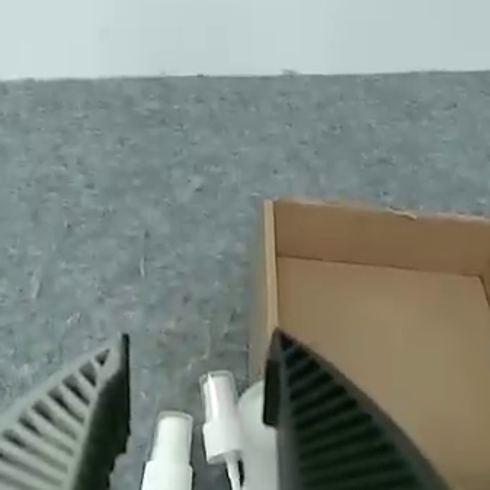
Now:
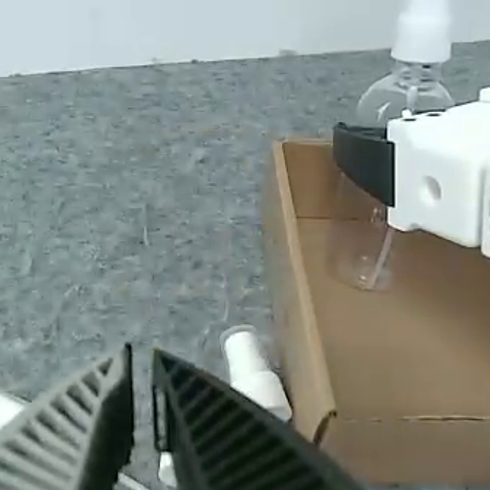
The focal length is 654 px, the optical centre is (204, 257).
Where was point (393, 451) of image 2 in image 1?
out of view
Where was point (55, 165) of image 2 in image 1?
[63, 183]
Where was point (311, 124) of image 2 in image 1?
[304, 155]
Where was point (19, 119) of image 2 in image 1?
[31, 131]
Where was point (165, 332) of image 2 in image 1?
[153, 364]
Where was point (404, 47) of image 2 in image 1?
moved
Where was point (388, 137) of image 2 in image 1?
moved
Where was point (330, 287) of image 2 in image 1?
[301, 329]
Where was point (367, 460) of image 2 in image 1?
out of view
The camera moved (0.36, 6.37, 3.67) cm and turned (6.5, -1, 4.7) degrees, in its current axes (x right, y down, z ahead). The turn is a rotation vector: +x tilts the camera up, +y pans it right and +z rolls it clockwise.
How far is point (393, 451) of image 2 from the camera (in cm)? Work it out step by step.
Match in image 1: out of view, so can't triangulate
Estimated depth: about 23.4 cm
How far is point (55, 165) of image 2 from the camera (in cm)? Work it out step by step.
Match in image 1: (63, 183)
Lens distortion: small
Corrected for the turn = (63, 183) rotated by (-6.5, 1, -4.7) degrees = (73, 269)
Shift in y = 269 - 165 = 104 px
Pixels from centre = 269 - 257 = 12 px
Depth = (focal length * move down - pixels from centre * move ahead) / shift = (654 * 6.37 - 12 * 3.67) / 104 = (4165.98 - 44.04) / 104 = 4121.94 / 104 = 39.6 cm
